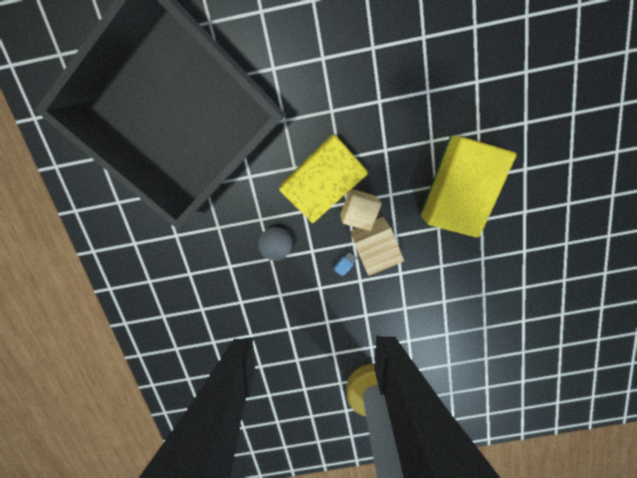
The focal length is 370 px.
Given the sponge @ x=322, y=178 and the spot at x=620, y=425, the farther one from the lens is the spot at x=620, y=425.
Of the bin @ x=159, y=106 and the plug @ x=345, y=264, the one farther from the camera is the plug.
Of the two, the spot at x=299, y=284 and the block @ x=360, y=209, the farther is the spot at x=299, y=284.
